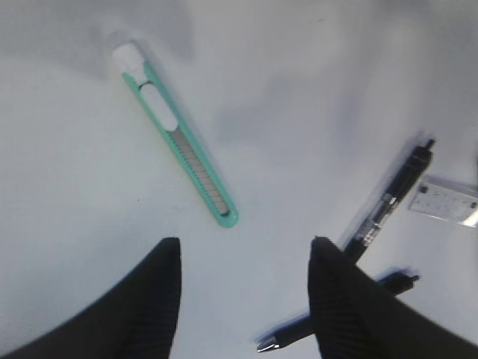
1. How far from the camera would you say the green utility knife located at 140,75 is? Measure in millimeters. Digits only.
190
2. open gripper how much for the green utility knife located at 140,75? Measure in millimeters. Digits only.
14
